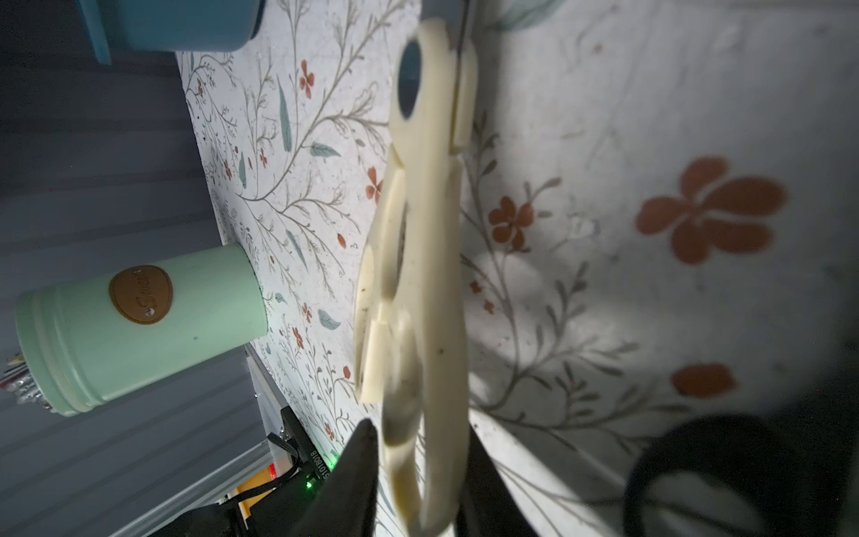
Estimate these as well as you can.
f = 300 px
In this image, the mint-green pencil cup sits on the gripper's left.
The along-axis distance from the fingertips to the mint-green pencil cup works out to 0.12 m.
